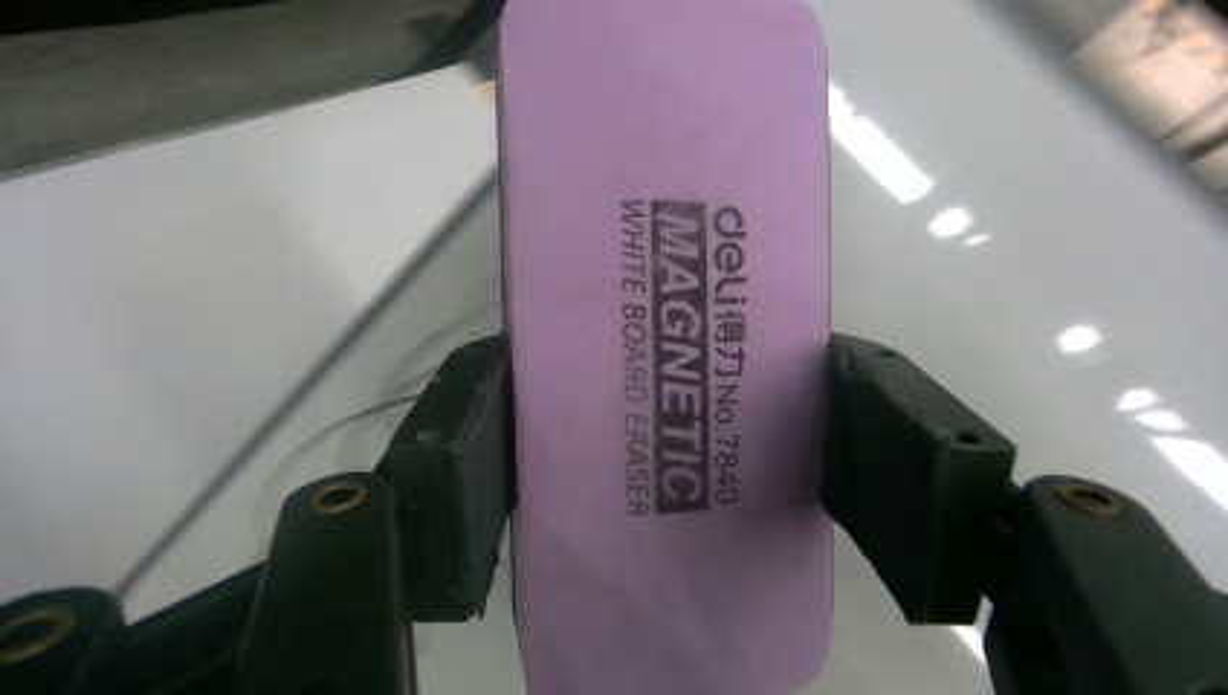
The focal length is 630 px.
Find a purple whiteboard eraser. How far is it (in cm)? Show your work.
Location: (661, 94)
Opposite edges: (514, 347), (823, 347)
Apparent size = 823 - 514 = 309 px
True size ~ 4.5 cm
Distance = focal length * true size / apparent size = 630 * 4.5 / 309 = 9.2 cm
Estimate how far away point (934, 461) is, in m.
0.070
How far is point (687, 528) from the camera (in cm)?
9.1
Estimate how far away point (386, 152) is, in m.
0.363
